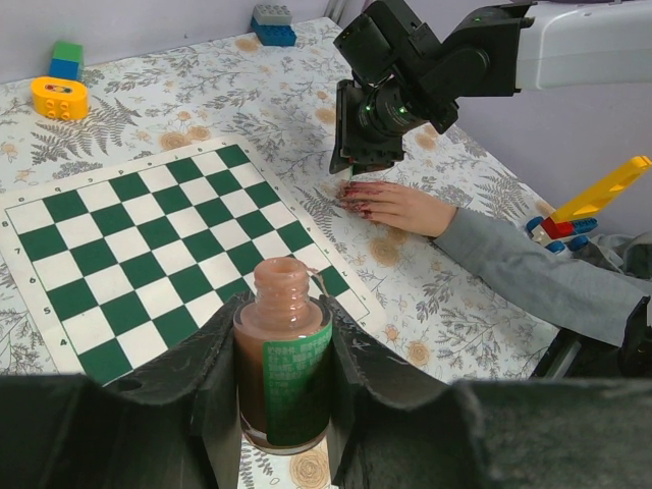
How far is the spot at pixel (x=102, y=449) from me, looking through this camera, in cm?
4 cm.
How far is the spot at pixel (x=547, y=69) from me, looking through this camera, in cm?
36 cm.
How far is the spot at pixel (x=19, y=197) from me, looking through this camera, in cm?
45 cm.
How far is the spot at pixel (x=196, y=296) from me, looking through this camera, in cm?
45 cm.
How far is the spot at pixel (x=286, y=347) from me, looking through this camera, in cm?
10 cm.
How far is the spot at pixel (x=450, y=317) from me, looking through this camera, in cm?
57 cm.
